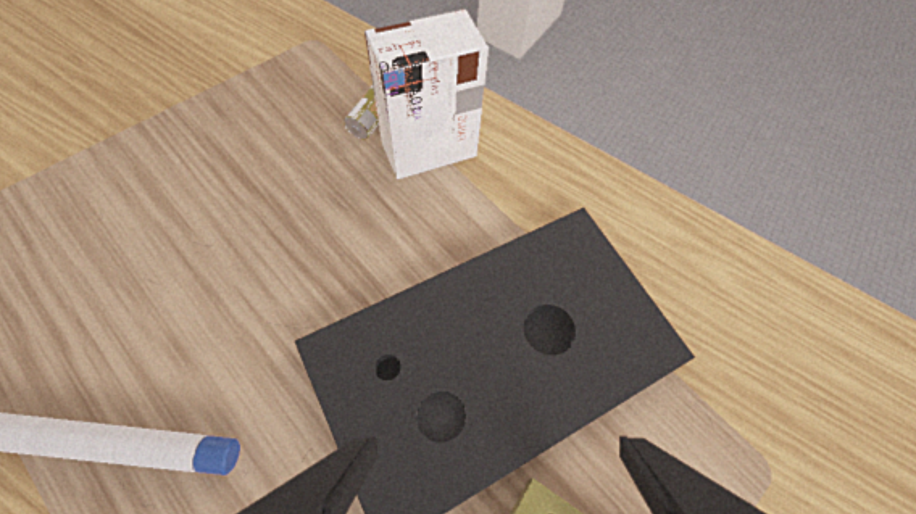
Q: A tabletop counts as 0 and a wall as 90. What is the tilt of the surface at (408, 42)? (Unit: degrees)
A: 0
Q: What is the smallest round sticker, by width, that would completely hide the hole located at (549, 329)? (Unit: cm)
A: 3
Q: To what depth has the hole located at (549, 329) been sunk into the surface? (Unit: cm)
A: 1
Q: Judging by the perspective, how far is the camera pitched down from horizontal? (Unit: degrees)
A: 63
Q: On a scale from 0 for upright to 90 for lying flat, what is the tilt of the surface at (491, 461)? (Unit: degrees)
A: 90
